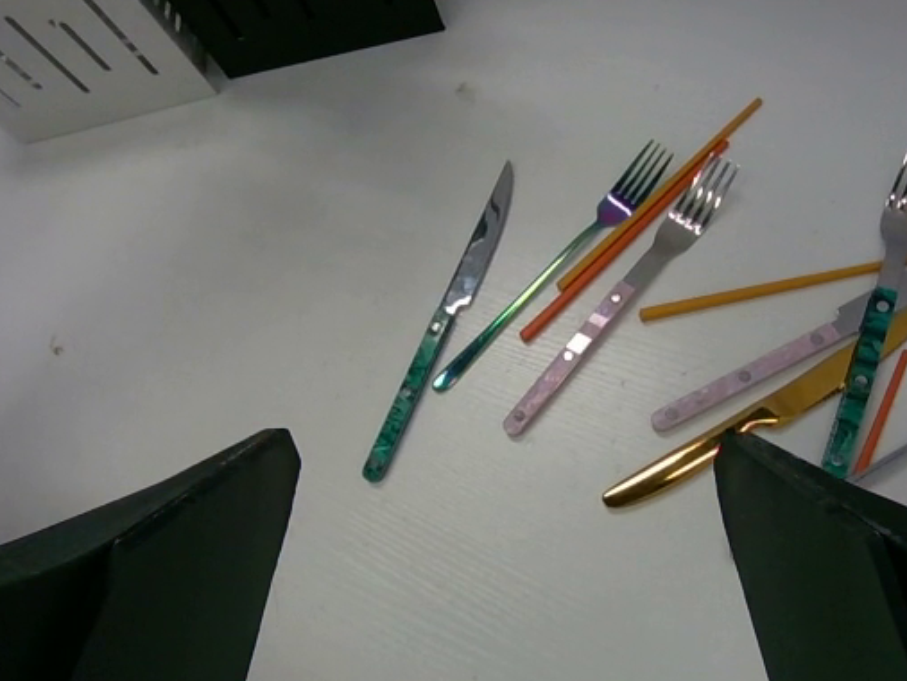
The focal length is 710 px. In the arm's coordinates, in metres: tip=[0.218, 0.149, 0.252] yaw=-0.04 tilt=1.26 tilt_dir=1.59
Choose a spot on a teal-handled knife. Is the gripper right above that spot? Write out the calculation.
Teal-handled knife: pixel (427, 350)
Going straight down, the gripper lands at: (603, 567)
Offset right in the picture: about -0.101 m
Offset up in the picture: about 0.131 m
Picture right, in the arm's axes = (cos(yaw), sin(yaw)) = (cos(-0.04), sin(-0.04)) = (0.999, -0.040)
Picture up, in the arm's axes = (-sin(yaw), cos(yaw)) = (0.040, 0.999)
Move = offset right * picture right + offset up * picture up = -0.101 * (0.999, -0.040) + 0.131 * (0.040, 0.999) = (-0.096, 0.135) m
Target = tip + move = (0.218, 0.149) + (-0.096, 0.135) = (0.122, 0.284) m
Length of the move = sqrt((-0.096)^2 + 0.135^2) = 0.166 m
Lined up (within 0.02 m)? 0.166 >= 0.02, so no
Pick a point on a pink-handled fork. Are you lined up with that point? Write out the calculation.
Pink-handled fork: pixel (606, 305)
Going straight down, the gripper lands at: (603, 567)
Offset right in the picture: about 0.011 m
Offset up in the picture: about 0.150 m
Picture right, in the arm's axes = (cos(yaw), sin(yaw)) = (cos(-0.04), sin(-0.04)) = (0.999, -0.040)
Picture up, in the arm's axes = (-sin(yaw), cos(yaw)) = (0.040, 0.999)
Move = offset right * picture right + offset up * picture up = 0.011 * (0.999, -0.040) + 0.150 * (0.040, 0.999) = (0.017, 0.149) m
Target = tip + move = (0.218, 0.149) + (0.017, 0.149) = (0.235, 0.298) m
Length of the move = sqrt(0.017^2 + 0.149^2) = 0.150 m
Lined up (within 0.02 m)? 0.150 >= 0.02, so no
